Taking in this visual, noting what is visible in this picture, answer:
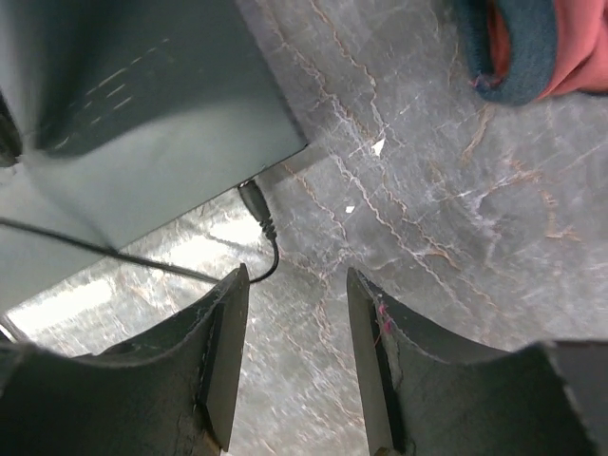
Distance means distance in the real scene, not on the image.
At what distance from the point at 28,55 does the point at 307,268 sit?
0.445ft

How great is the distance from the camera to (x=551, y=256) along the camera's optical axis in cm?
16.2

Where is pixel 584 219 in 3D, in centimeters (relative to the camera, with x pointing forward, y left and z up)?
(15.6, -12.0, 0.4)

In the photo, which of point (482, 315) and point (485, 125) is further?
point (482, 315)

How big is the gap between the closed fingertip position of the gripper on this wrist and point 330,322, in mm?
43

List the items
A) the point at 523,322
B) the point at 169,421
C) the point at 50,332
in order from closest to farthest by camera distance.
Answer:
the point at 169,421 < the point at 523,322 < the point at 50,332

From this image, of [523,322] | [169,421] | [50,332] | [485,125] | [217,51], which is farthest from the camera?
[50,332]

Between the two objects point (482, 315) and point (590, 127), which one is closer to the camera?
point (590, 127)

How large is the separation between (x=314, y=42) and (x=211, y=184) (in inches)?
2.73

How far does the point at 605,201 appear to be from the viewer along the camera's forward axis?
15.3cm

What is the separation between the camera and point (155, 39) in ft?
0.416

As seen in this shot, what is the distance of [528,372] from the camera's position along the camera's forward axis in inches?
1.52

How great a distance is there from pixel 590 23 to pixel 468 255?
0.092 metres

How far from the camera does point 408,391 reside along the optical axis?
0.070 meters

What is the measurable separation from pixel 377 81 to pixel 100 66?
0.103 metres

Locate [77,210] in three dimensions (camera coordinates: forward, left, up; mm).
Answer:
(149, 91, 7)

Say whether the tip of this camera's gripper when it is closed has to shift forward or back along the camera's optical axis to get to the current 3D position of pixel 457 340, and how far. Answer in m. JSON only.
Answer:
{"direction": "back", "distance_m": 0.066}

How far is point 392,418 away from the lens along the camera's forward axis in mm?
82

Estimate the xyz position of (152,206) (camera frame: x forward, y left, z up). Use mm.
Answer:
(145, 59, 9)

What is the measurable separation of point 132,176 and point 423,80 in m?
0.119

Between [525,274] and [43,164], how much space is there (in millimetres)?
208

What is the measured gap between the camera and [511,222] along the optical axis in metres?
0.159

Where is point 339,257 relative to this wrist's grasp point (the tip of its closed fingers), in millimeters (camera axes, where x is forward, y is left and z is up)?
(22, -19, 7)

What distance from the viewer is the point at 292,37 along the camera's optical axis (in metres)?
0.146

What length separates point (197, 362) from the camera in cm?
8.0

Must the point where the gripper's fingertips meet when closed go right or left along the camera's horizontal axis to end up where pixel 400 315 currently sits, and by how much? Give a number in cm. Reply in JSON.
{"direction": "right", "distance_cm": 2.8}
